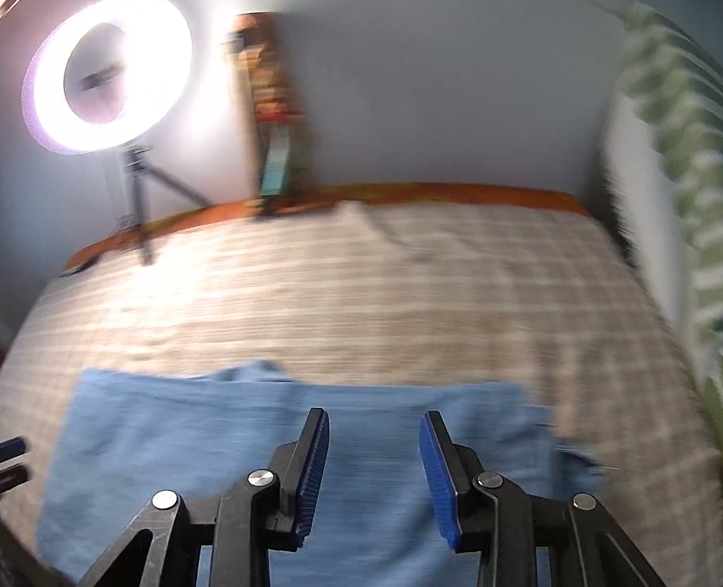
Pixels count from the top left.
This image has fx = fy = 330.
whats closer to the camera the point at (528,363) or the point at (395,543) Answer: The point at (395,543) is the nearer one.
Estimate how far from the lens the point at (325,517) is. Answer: About 0.175 m.
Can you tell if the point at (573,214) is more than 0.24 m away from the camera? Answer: yes
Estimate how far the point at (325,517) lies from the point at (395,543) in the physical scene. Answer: roughly 0.050 m
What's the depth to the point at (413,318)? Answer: I'd say 0.315 m.
